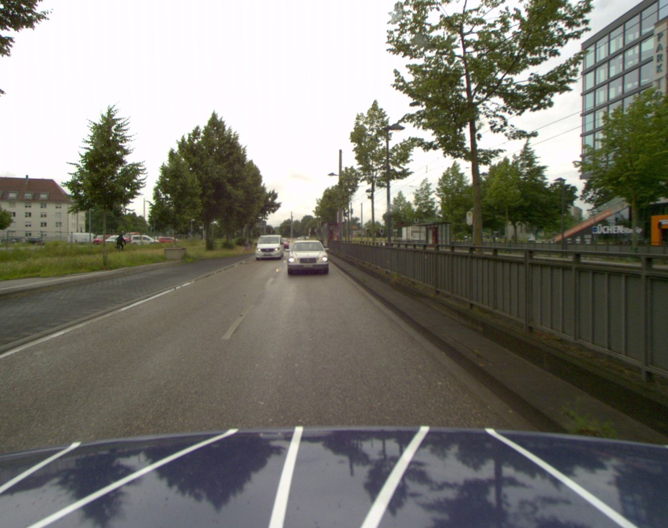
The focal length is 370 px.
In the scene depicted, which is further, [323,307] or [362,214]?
[362,214]

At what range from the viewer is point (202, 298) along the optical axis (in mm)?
10297

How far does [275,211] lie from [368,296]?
56188mm

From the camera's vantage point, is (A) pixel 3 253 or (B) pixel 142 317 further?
(A) pixel 3 253

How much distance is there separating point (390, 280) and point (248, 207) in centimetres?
3529

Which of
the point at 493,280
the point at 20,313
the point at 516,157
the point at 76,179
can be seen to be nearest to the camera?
the point at 493,280

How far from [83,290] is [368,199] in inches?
449

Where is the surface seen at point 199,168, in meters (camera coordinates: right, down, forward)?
(-11.99, -8.46, 31.53)

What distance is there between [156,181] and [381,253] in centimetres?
1843

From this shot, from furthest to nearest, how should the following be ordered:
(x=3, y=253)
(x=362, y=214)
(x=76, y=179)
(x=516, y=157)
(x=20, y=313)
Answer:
(x=362, y=214)
(x=516, y=157)
(x=3, y=253)
(x=76, y=179)
(x=20, y=313)

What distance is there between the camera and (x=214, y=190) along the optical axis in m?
31.3

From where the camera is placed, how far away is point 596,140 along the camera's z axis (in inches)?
721

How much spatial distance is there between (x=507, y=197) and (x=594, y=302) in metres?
26.4

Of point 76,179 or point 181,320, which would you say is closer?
point 181,320

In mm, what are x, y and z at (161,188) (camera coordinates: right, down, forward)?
(-11879, -5144, 24188)

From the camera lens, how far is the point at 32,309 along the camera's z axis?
812 cm

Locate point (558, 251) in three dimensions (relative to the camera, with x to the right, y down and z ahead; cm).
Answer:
(1300, -79, 2315)

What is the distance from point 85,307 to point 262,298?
438cm

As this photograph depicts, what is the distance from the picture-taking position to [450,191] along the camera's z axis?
119 ft

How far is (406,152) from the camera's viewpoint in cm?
1587

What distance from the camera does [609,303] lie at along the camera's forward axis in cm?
329

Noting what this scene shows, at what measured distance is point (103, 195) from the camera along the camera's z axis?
1545 centimetres

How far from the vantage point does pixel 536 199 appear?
44880 millimetres
